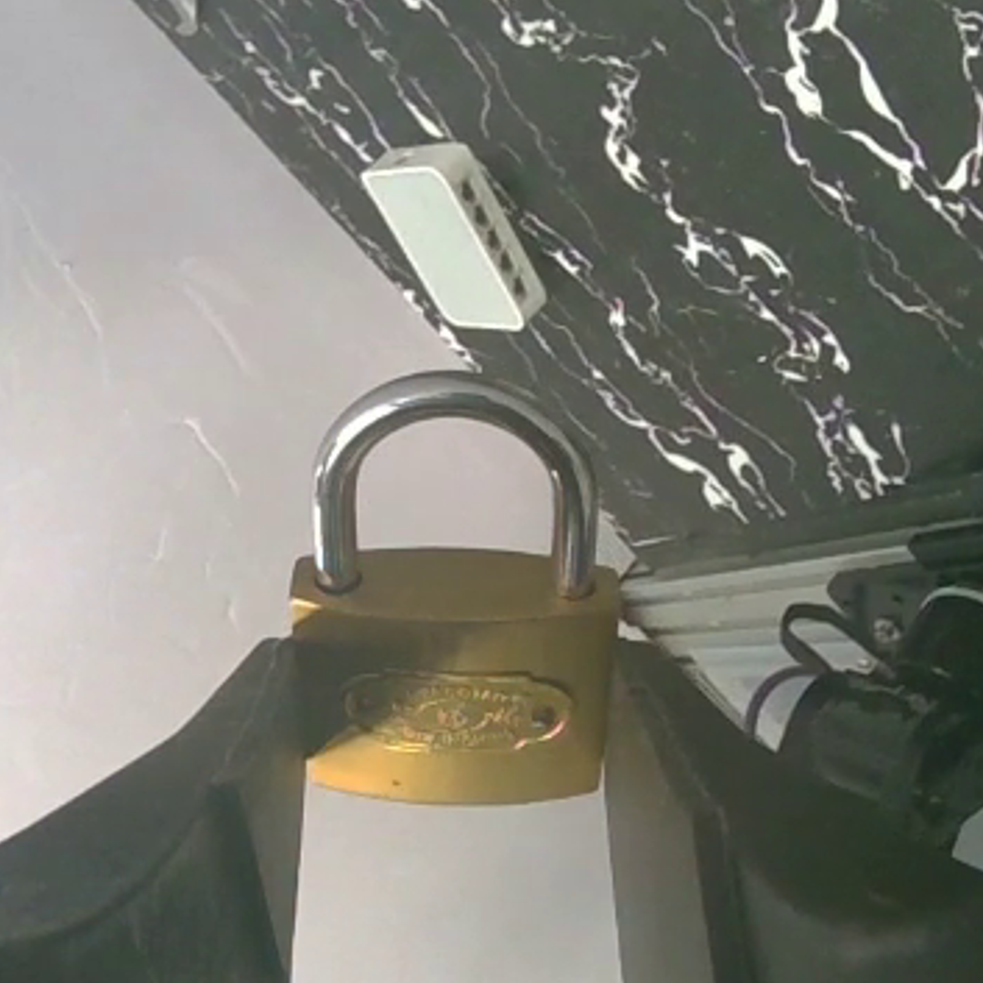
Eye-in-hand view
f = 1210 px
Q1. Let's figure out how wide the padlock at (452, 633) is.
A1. It measures about 3.7 centimetres.

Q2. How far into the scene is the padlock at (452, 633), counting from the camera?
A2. Somewhere near 13.6 centimetres.

